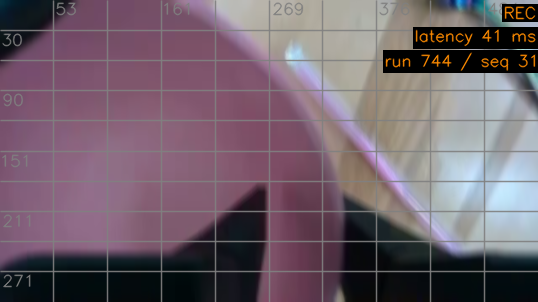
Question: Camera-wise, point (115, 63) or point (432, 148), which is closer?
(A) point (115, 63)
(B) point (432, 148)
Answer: (A) point (115, 63)

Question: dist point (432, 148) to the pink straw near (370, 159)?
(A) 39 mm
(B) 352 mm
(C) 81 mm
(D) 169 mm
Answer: (A) 39 mm

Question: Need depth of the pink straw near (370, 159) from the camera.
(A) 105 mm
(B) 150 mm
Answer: (B) 150 mm

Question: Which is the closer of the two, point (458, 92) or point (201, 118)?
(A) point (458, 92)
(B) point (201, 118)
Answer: (B) point (201, 118)

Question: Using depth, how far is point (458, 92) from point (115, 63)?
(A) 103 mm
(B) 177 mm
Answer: (B) 177 mm

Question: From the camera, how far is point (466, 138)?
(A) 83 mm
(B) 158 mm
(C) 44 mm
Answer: (B) 158 mm

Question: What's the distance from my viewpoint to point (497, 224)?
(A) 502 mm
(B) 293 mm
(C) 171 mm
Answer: (C) 171 mm

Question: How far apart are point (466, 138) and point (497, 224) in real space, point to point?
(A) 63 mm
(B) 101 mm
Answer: (A) 63 mm

